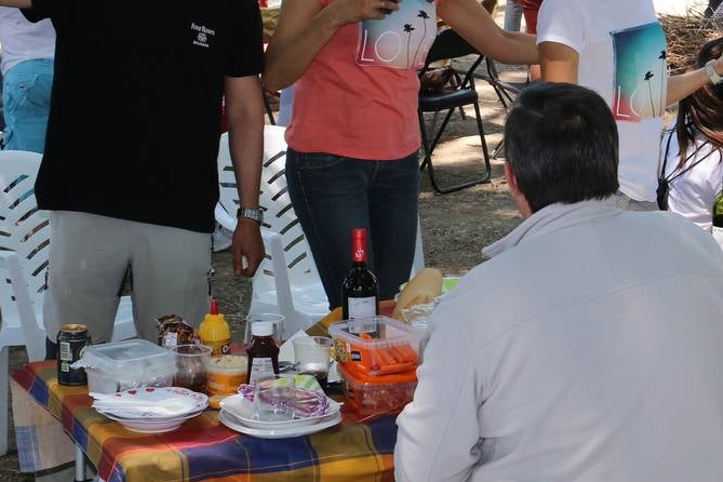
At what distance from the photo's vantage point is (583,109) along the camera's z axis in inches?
85.5

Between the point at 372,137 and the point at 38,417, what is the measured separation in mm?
1062

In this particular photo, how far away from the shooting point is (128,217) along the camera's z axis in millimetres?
3195

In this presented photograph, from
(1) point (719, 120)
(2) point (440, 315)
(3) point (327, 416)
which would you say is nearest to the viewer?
(2) point (440, 315)

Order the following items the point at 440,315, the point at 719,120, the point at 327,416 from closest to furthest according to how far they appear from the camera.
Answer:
1. the point at 440,315
2. the point at 327,416
3. the point at 719,120

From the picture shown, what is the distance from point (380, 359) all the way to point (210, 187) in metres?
0.77

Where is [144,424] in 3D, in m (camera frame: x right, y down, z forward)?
(-0.41, 0.34, 2.58)

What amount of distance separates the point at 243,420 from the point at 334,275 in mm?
999

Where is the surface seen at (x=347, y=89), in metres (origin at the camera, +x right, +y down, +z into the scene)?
(-0.04, -0.39, 3.42)

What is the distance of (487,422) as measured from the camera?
84.8 inches

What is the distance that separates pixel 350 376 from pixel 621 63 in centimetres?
137

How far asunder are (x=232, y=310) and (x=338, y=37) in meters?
2.40

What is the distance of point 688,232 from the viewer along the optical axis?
7.17 feet

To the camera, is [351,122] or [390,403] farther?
[351,122]

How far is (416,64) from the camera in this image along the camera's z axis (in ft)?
11.6

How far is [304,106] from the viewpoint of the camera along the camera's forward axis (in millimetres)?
3465

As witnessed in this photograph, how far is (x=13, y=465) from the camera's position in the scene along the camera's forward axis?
4.22 meters

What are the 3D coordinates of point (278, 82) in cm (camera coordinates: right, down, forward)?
(-21, -40, 338)

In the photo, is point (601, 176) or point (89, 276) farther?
point (89, 276)

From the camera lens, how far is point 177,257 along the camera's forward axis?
3287 millimetres

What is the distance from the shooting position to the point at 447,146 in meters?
8.44

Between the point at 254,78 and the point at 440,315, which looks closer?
the point at 440,315

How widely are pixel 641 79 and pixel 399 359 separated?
1324 millimetres
